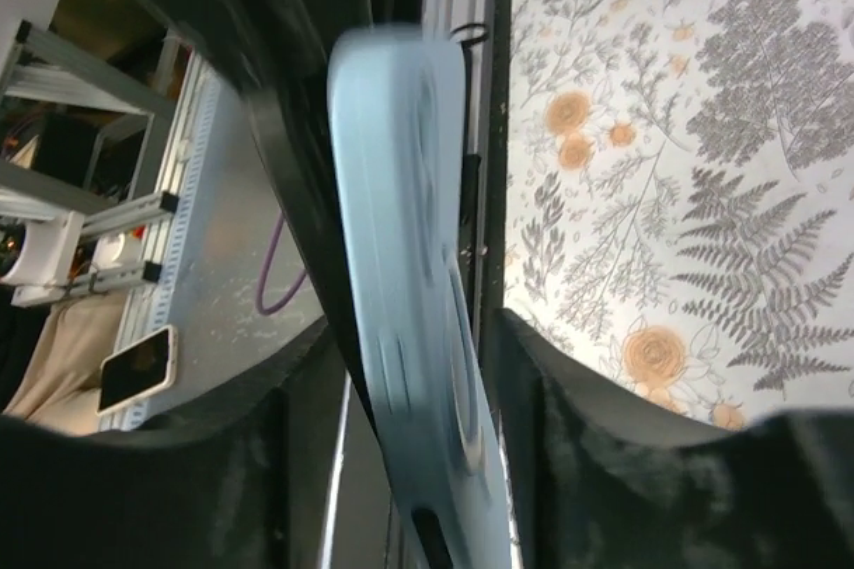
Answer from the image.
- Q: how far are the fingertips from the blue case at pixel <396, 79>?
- about 0.080 m
